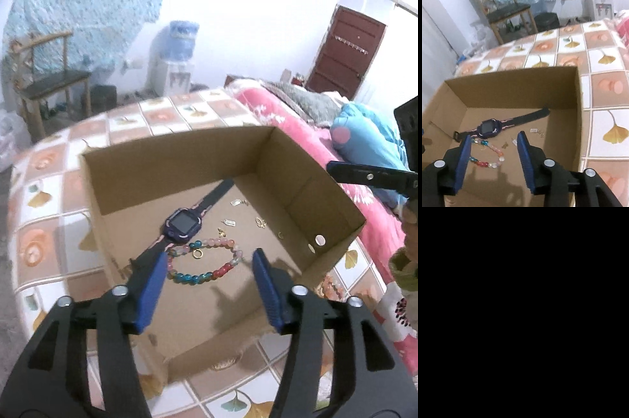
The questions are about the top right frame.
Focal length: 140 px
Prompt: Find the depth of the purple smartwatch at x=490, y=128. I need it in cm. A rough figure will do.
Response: I'd estimate 29 centimeters.

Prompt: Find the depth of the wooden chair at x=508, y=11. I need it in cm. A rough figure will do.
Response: I'd estimate 106 centimeters.

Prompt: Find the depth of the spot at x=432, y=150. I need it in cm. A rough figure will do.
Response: I'd estimate 25 centimeters.

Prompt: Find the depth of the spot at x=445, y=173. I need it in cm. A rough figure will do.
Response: I'd estimate 6 centimeters.

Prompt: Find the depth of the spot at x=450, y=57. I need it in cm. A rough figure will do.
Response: I'd estimate 148 centimeters.

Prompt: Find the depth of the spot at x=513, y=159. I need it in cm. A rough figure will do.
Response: I'd estimate 25 centimeters.

